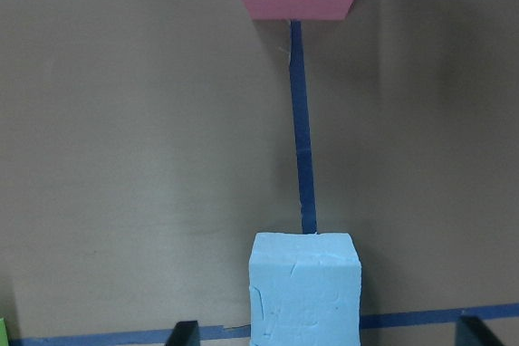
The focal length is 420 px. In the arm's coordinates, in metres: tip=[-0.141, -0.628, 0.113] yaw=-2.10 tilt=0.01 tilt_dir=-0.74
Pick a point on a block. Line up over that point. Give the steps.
Block: pixel (304, 275)
Spot straight below the gripper: (316, 273)
Error right in the picture ≈ -0.006 m
Error up in the picture ≈ -0.001 m
Picture right, in the arm's axes = (cos(yaw), sin(yaw)) = (cos(-2.10), sin(-2.10)) = (-0.505, -0.863)
Picture up, in the arm's axes = (-sin(yaw), cos(yaw)) = (0.863, -0.505)
Move = error right × picture right + error up × picture up = -0.006 × (-0.505, -0.863) + (-0.001) × (0.863, -0.505) = (0.002, 0.006) m
New position = tip + move = (-0.141, -0.628) + (0.002, 0.006) = (-0.139, -0.622) m
Length of the move = √(0.002² + 0.006²) = 0.006 m
Lined up to begin with (within 0.02 m)? 0.006 < 0.02, so yes
